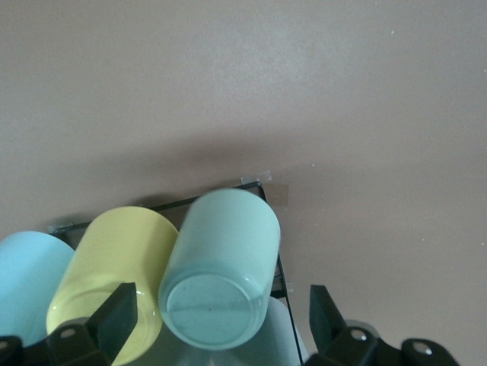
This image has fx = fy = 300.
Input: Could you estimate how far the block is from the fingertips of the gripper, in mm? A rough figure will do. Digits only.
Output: Block not found.
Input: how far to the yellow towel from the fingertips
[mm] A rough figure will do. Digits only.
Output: No yellow towel visible.
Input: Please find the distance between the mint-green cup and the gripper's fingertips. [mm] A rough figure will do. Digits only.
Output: 15
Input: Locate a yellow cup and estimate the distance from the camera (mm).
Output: (114, 268), 168 mm
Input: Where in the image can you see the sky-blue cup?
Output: (27, 278)
